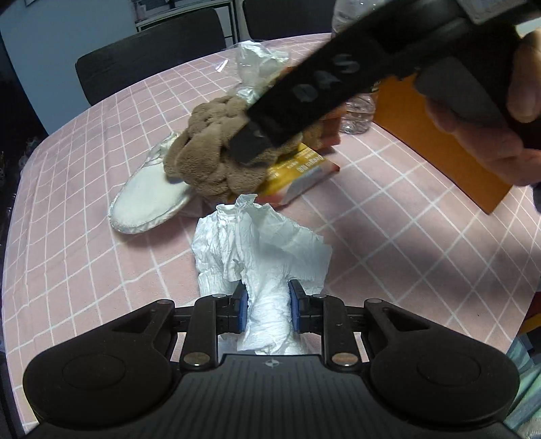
The real-world distance between point (244, 34) and point (150, 165) is approximately 1911mm.
The estimated depth of point (265, 165) from the camera is 185mm.
Seen from the camera, point (244, 34) lies further off than point (354, 271) by about 1355mm.
As far as I can tell, point (283, 260) is 141mm from the camera.
Point (150, 165) sits 260mm from the camera.
From where the picture was taken, point (157, 312) is about 79mm away.
